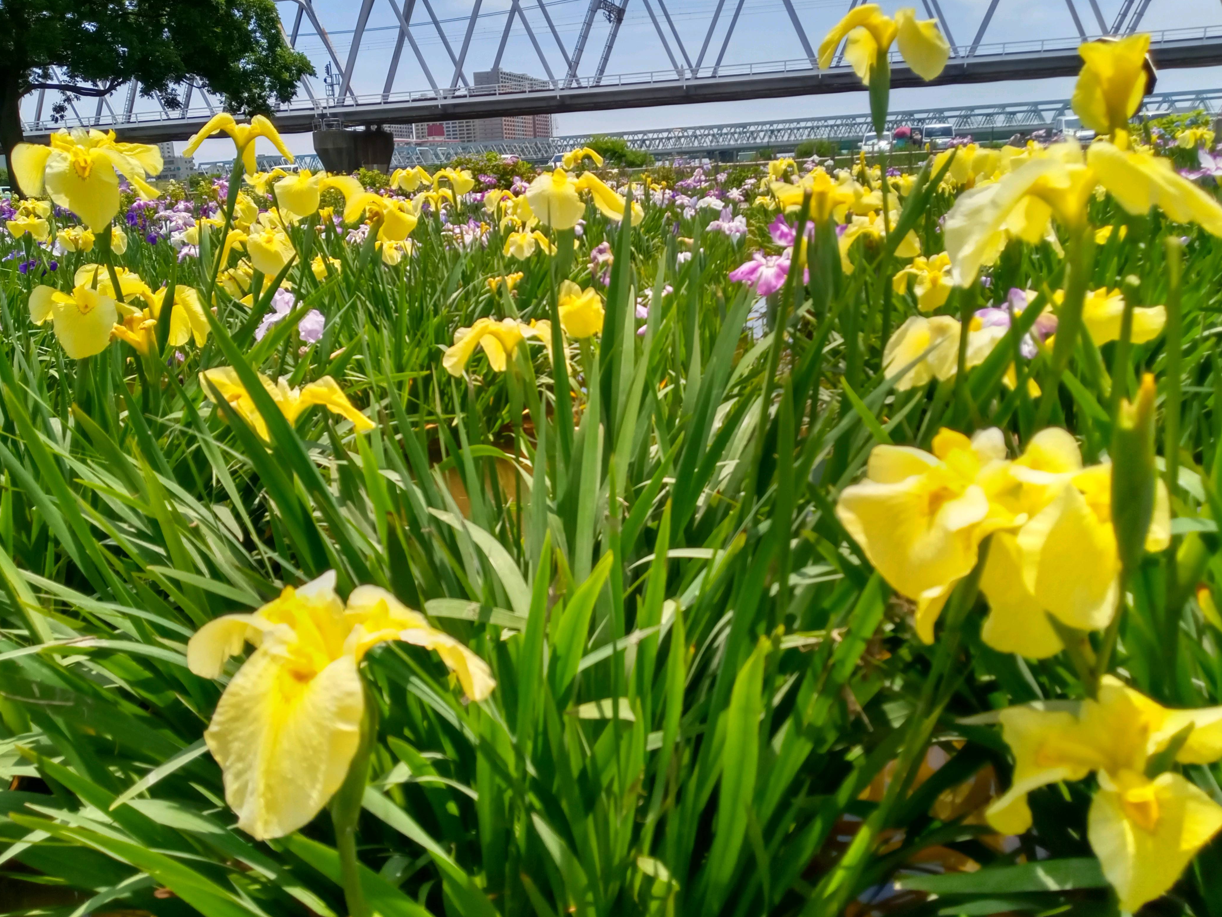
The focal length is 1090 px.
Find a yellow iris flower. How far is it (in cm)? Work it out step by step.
Position in the image: (305, 696)
Edge pixels: (225, 798), (394, 596)
Span in the image = √((394 - 225)² + (798 - 596)²) = 263 px
Physical span ≈ 13.5 cm
Distance from the camera = focal length · physical span / span in the image = 1090 · 13.5 / 263 = 56.0 cm
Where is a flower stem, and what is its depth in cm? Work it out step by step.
Position in the image: (1067, 319)
Edge pixels: (1043, 426), (1087, 228)
Span in the image = √((1087 - 1043)² + (426 - 228)²) = 203 px
Physical span ≈ 12.7 cm
Distance from the camera = focal length · physical span / span in the image = 1090 · 12.7 / 203 = 68.2 cm
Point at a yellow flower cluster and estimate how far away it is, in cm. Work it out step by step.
Position in the image: (1025, 524)
Edge pixels: (843, 494), (1163, 547)
Span in the image = √((1163 - 843)² + (547 - 494)²) = 324 px
Physical span ≈ 17.4 cm
Distance from the camera = focal length · physical span / span in the image = 1090 · 17.4 / 324 = 58.5 cm
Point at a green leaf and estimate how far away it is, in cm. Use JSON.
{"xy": [736, 781], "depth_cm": 79.4}
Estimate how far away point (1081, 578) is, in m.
0.56
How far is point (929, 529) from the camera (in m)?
0.58
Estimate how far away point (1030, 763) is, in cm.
59.4
